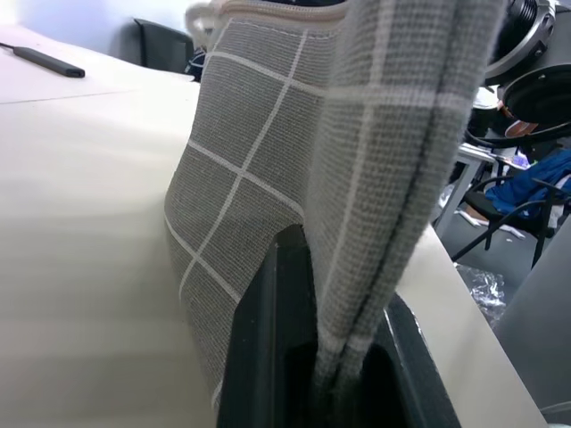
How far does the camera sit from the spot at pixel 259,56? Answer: The spot at pixel 259,56 sits about 4.7 in away.
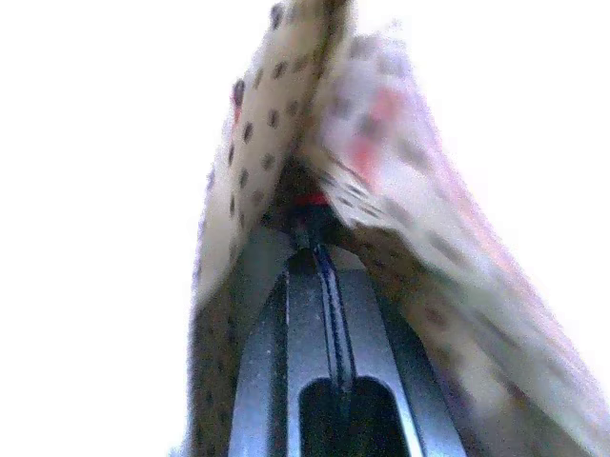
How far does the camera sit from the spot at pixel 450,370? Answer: The spot at pixel 450,370 sits about 3.0 in away.
